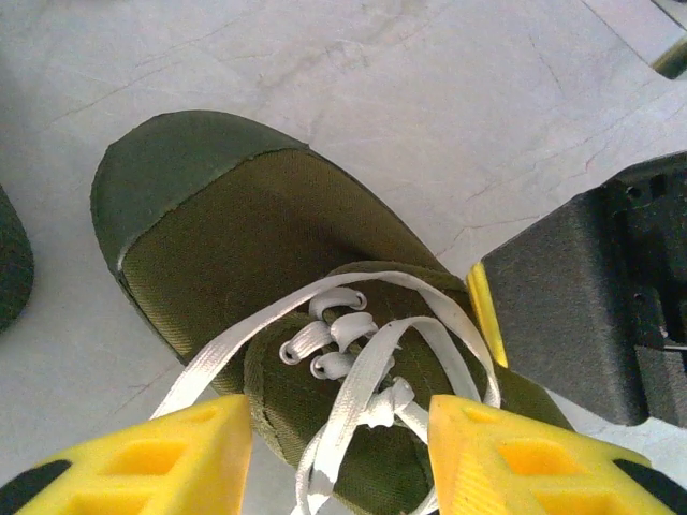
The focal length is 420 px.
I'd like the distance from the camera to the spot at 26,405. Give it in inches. 6.5 inches, roughly.
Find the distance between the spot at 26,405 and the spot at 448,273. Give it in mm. Estimated: 177 millimetres.
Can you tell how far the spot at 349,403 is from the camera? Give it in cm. I'd say 12.4 centimetres.
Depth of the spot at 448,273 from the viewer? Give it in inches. 6.7 inches from the camera.
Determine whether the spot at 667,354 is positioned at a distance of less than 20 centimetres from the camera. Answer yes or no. Yes
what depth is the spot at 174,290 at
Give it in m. About 0.149 metres.
